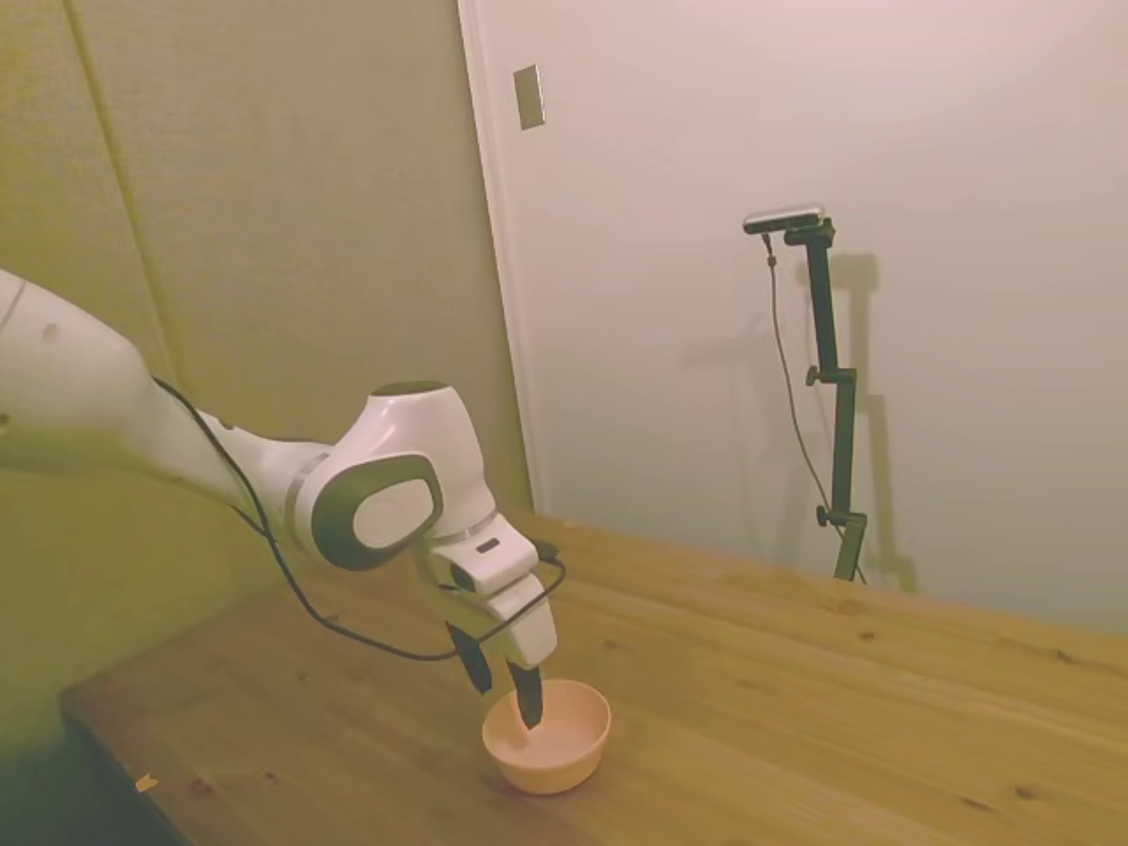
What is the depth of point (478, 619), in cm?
64.0
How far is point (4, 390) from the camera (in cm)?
36.7
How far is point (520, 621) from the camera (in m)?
0.584
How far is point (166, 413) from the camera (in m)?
0.517
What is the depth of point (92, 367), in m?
0.398
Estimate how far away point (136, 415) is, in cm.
43.8
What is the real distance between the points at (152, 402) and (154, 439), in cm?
5.8
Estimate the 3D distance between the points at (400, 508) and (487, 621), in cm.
15.2
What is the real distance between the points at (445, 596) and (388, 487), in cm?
19.5
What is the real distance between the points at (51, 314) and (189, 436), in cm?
16.8
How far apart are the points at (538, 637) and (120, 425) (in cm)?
35.4
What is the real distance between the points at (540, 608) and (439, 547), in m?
0.103
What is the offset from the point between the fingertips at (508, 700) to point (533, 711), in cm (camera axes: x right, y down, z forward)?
2.7, -0.7, -4.4
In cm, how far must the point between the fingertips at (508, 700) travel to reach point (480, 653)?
5.6
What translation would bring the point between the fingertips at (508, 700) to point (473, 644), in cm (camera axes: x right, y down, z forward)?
-3.8, -5.4, 1.4
